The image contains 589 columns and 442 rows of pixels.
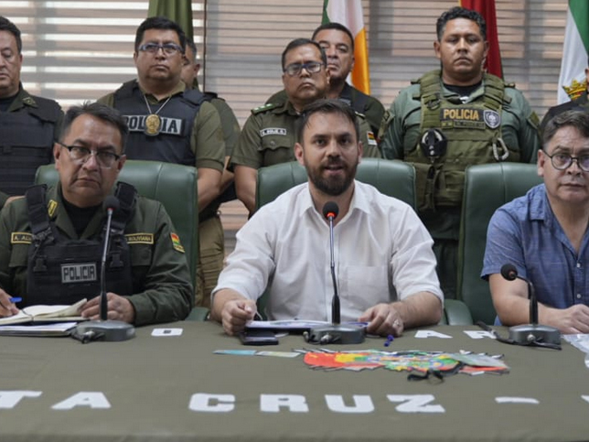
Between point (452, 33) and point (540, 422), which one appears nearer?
point (540, 422)

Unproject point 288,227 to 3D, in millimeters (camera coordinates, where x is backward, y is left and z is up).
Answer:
(-2812, 17, -20)

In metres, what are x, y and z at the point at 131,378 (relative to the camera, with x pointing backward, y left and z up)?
(-1.67, 0.29, -0.28)

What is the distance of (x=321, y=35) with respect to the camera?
4436mm

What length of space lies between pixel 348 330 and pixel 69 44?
165 inches

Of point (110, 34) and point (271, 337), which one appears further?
point (110, 34)

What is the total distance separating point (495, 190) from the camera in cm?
306

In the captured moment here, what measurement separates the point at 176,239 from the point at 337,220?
505mm

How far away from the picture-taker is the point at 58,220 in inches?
112

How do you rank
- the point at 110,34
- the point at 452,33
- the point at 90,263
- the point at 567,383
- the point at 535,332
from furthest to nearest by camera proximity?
the point at 110,34 > the point at 452,33 > the point at 90,263 > the point at 535,332 > the point at 567,383

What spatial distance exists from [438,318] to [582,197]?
577 mm

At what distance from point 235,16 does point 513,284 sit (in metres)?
3.60

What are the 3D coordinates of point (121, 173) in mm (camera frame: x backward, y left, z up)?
(-3086, 565, 156)

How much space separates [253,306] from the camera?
225 cm

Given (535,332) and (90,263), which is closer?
(535,332)

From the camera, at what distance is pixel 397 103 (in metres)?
4.06

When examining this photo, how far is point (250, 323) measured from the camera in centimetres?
223

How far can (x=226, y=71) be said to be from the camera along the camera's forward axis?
5.76 metres

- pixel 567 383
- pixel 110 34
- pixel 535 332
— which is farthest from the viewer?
pixel 110 34

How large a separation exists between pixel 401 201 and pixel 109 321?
44.4 inches

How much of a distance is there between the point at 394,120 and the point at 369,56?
1820 mm

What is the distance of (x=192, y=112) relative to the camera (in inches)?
163

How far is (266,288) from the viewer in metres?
2.84
